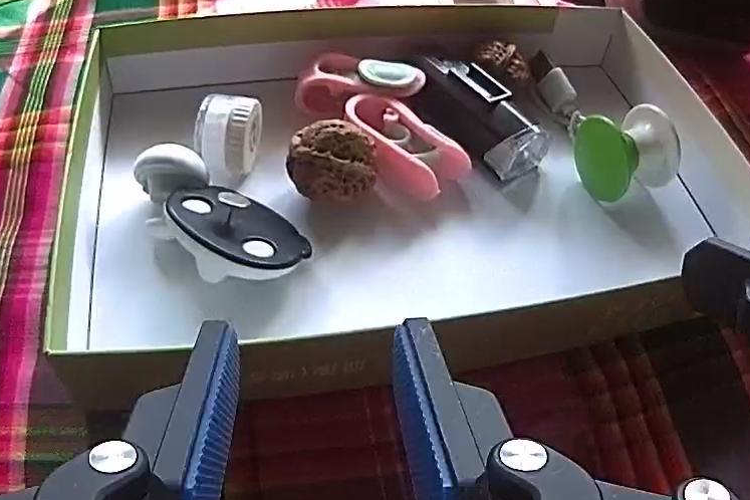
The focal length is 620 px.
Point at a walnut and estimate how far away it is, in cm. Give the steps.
Pixel: (327, 157)
Endpoints: (286, 160), (375, 160)
Span in the image = 375 - 286 = 89 px
True span ≈ 3.0 cm
Distance from the camera = focal length * true span / span in the image = 620 * 3.0 / 89 = 20.9 cm
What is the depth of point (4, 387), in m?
0.165
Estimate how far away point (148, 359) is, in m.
0.141
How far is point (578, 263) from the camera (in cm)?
20.4
